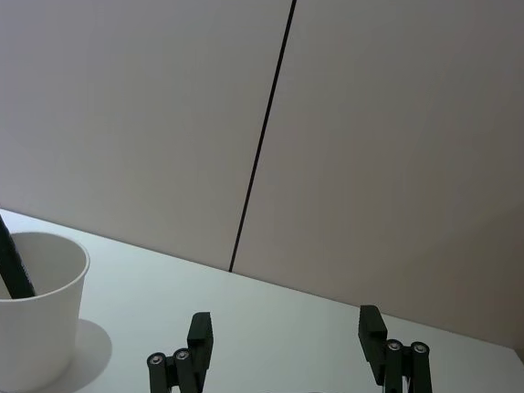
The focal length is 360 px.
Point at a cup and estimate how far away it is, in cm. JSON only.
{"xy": [30, 330], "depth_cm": 26.0}
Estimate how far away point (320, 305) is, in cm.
50.6
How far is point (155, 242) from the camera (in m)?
0.51
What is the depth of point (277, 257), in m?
0.50
